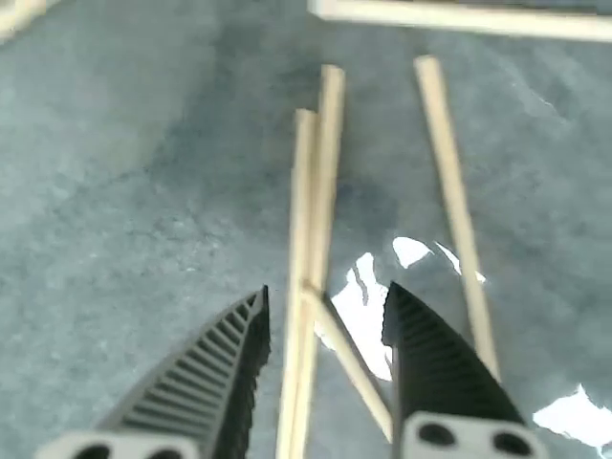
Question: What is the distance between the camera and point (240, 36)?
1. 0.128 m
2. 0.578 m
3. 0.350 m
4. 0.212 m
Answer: 1

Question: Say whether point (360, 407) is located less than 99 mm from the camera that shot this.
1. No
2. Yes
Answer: 1

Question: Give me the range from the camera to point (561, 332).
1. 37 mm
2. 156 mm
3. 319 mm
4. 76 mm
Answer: 2

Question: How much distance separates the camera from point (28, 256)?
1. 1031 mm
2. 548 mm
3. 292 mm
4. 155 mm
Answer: 4

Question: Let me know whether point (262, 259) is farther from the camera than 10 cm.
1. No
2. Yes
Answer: 2

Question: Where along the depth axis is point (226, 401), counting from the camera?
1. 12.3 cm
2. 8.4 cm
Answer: 2

